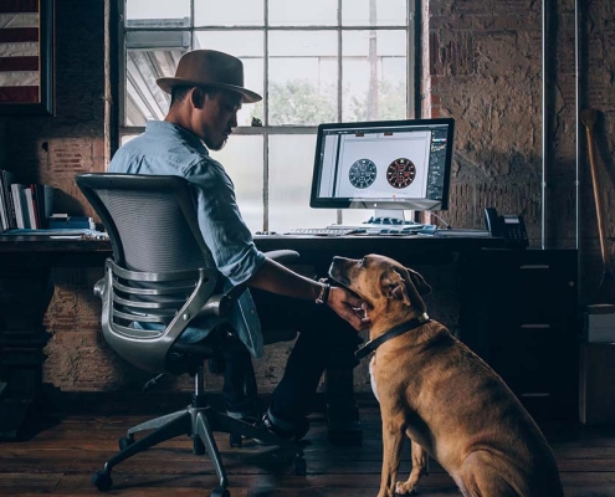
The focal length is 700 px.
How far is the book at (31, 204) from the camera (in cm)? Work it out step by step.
Opposite edges: (29, 186), (34, 229)
True span ≈ 19.8 cm
Apparent span = √((34 − 29)² + (229 − 186)²) = 43 px
Distance = focal length × true span ÷ apparent span = 700 × 19.8 ÷ 43 = 322.3 cm
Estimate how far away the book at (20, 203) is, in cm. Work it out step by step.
Opposite edges: (18, 183), (22, 228)
True span ≈ 20.6 cm
Apparent span = √((22 − 18)² + (228 − 183)²) = 45 px
Distance = focal length × true span ÷ apparent span = 700 × 20.6 ÷ 45 = 320.4 cm
